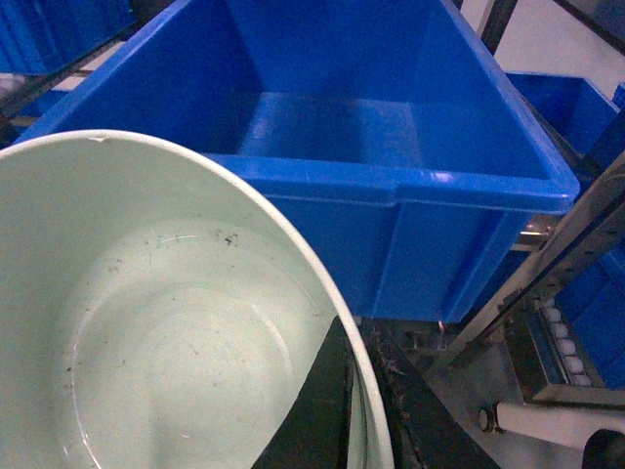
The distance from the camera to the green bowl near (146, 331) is 11.8 centimetres.
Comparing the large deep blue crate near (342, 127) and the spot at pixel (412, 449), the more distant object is the large deep blue crate near (342, 127).
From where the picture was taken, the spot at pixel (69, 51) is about 76.2 centimetres away.
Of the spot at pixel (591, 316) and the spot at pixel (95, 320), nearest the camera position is the spot at pixel (95, 320).
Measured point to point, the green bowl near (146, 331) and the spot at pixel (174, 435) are 3.1 centimetres apart.
